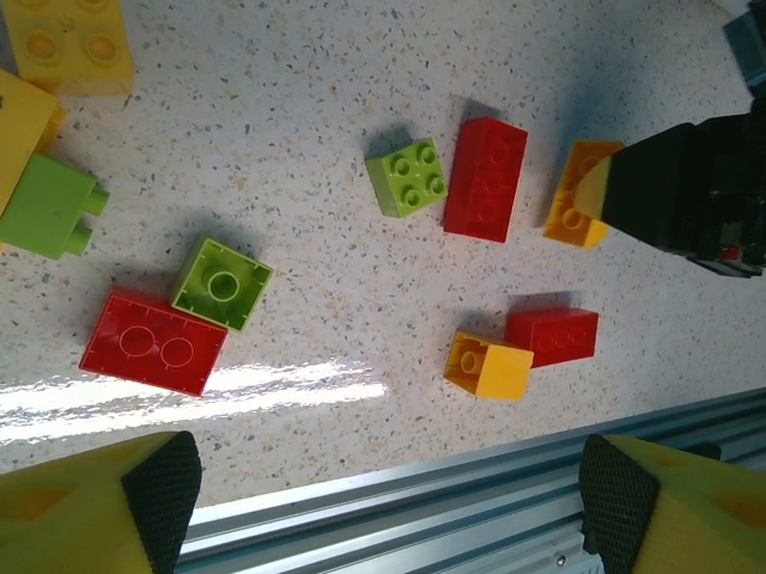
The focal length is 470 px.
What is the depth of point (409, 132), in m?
0.250
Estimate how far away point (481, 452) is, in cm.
32.8
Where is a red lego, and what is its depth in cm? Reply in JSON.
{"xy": [145, 341], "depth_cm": 18.7}
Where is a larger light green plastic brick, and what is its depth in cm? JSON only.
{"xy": [52, 196], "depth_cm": 15.5}
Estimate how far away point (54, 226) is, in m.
0.157
